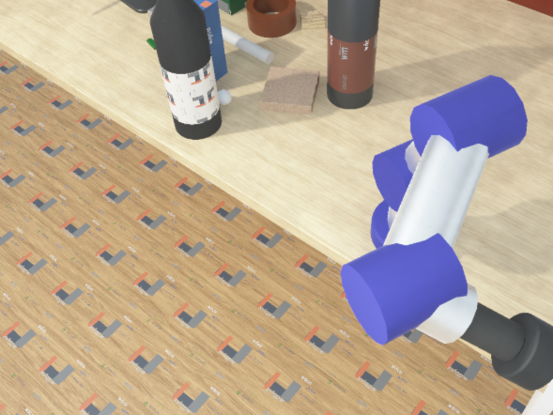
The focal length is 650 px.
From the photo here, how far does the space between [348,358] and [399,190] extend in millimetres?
851

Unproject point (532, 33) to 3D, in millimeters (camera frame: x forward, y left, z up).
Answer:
(1322, -530, 360)

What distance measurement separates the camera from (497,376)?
157.5 cm

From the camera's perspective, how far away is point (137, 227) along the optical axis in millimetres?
1912

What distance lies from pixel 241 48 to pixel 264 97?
0.17 m

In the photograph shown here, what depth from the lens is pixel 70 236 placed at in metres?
1.91

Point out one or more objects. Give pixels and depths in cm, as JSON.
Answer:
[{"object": "box", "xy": [290, 90], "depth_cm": 121.8}, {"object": "bottle", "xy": [185, 59], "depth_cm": 103.8}, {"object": "block", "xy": [312, 21], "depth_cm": 135.0}]

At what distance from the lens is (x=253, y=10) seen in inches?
52.67

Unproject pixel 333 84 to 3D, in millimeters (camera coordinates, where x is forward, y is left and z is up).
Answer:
(1182, -105, 225)

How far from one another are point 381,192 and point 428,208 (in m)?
0.25

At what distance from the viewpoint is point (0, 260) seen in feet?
6.12

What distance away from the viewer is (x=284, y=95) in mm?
1211

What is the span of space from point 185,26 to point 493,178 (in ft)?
1.85

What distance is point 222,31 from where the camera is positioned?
4.393ft

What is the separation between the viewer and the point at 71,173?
205.9cm
